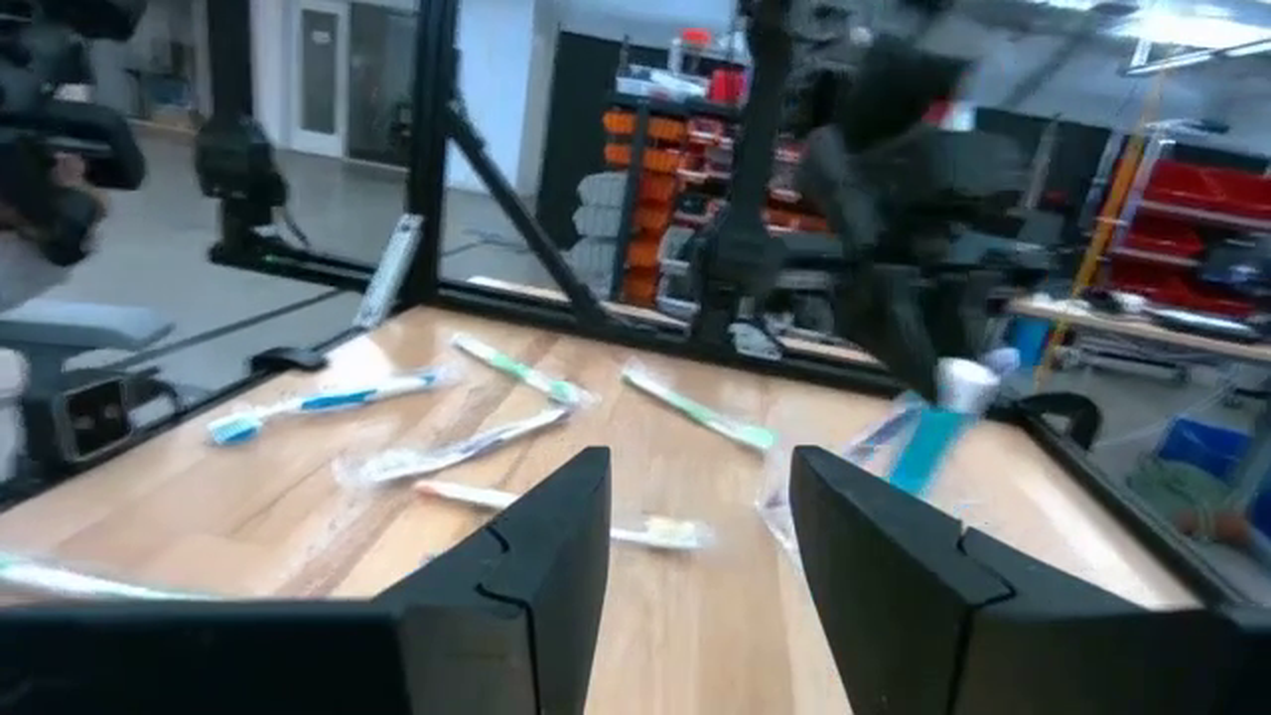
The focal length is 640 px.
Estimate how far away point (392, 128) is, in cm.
449.0
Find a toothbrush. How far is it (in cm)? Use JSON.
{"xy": [231, 429], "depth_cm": 43.0}
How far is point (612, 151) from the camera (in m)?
2.679
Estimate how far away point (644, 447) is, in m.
0.524
